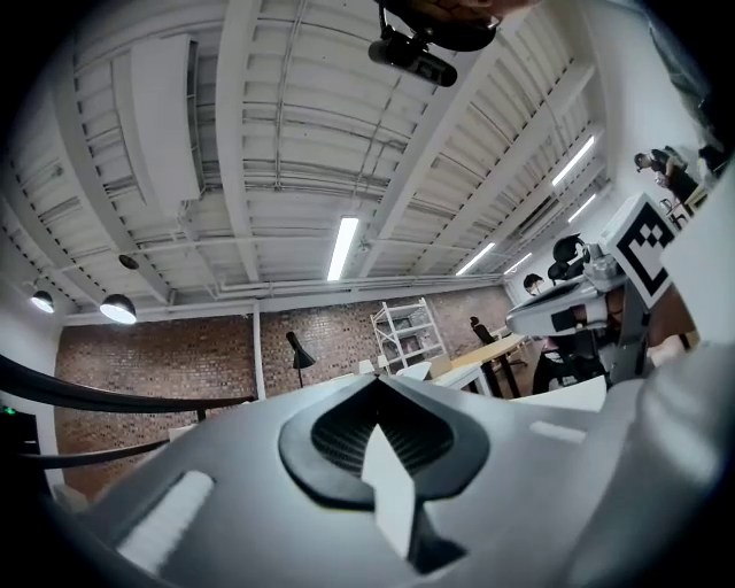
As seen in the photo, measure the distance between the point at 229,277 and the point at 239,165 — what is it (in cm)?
208.6

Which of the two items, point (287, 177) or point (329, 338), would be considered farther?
point (329, 338)

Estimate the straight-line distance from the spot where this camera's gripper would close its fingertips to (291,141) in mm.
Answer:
2123

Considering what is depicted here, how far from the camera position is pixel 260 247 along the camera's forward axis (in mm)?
2350

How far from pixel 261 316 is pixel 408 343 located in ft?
9.269

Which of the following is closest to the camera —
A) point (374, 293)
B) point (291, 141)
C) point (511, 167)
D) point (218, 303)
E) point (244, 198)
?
point (291, 141)

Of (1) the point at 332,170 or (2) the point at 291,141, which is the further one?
(1) the point at 332,170

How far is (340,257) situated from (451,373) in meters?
1.796

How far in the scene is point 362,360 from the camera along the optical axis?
118.69 inches

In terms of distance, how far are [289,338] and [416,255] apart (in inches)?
137.77

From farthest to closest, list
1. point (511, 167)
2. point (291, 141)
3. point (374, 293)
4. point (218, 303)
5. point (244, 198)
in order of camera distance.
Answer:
point (374, 293), point (218, 303), point (511, 167), point (244, 198), point (291, 141)

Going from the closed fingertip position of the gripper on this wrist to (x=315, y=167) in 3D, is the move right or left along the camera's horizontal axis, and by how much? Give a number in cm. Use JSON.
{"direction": "left", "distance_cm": 63.3}

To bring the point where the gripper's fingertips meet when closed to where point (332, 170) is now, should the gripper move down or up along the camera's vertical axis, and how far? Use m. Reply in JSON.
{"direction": "up", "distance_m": 1.440}

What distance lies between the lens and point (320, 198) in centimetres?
201.9

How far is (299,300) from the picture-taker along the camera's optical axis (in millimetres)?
3171

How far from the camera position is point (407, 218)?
2.784 m

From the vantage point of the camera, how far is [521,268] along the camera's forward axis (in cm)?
506.3

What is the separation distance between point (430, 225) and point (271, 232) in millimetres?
2705

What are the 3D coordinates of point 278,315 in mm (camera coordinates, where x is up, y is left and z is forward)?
(-452, 1673, 2901)

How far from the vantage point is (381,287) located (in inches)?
156.95

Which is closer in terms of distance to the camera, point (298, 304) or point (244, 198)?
point (244, 198)

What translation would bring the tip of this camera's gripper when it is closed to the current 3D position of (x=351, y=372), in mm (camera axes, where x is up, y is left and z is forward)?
(-1376, 341, 2719)

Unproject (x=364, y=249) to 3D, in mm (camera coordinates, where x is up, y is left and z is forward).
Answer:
(555, 90, 2335)

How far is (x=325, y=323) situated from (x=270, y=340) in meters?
1.016

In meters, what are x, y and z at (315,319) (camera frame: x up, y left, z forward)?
(-0.549, 1.037, 3.106)

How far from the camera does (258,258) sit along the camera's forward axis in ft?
8.301

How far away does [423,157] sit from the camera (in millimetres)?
1576
